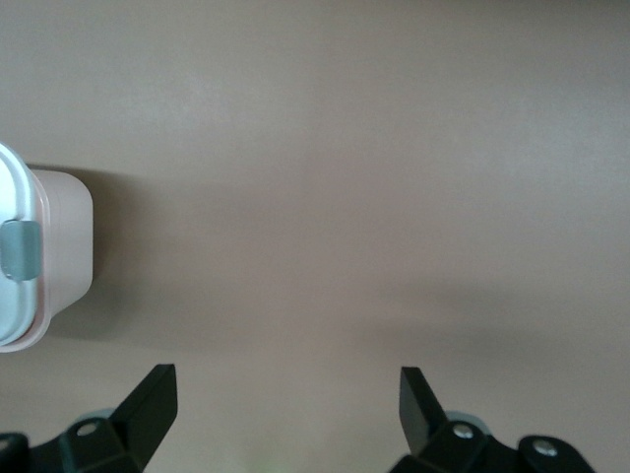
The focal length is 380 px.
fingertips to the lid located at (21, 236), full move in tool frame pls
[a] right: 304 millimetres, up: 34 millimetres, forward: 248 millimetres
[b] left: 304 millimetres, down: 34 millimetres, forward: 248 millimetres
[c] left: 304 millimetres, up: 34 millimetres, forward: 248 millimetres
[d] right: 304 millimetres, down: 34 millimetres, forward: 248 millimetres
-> [c] left: 304 millimetres, up: 34 millimetres, forward: 248 millimetres
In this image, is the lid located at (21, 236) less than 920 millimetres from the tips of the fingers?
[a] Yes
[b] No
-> [a] Yes
